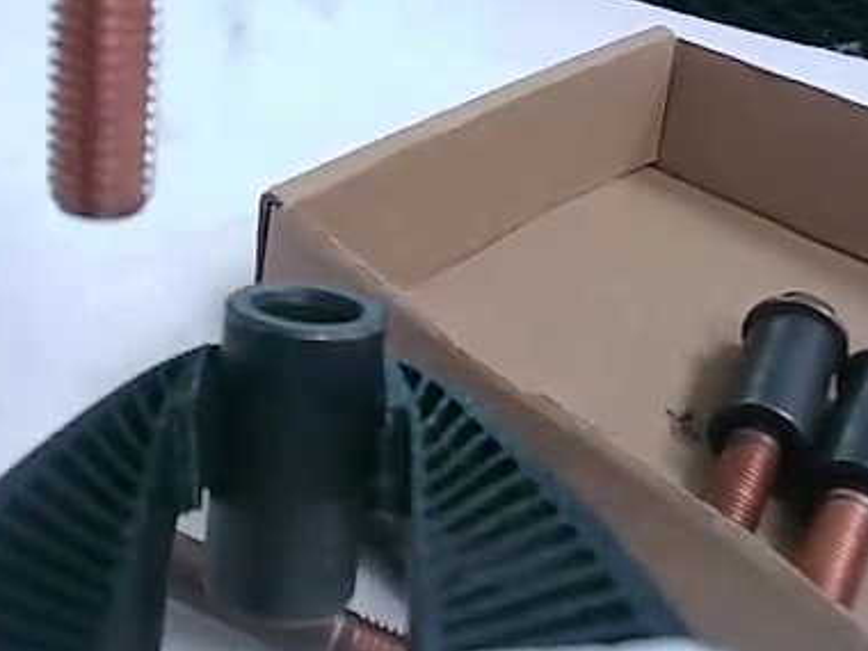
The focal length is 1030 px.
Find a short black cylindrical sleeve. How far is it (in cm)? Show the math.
Position in the image: (295, 453)
Edges: (270, 626), (312, 286)
Span in pixels = sqrt((312 - 270)^2 + (626 - 286)^2) = 343 px
Real span: about 4.2 cm
Distance = focal length * real span / span in pixels = 1030 * 4.2 / 343 = 12.6 cm
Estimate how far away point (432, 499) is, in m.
0.102
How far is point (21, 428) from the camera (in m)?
0.212
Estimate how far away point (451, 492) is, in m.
0.103
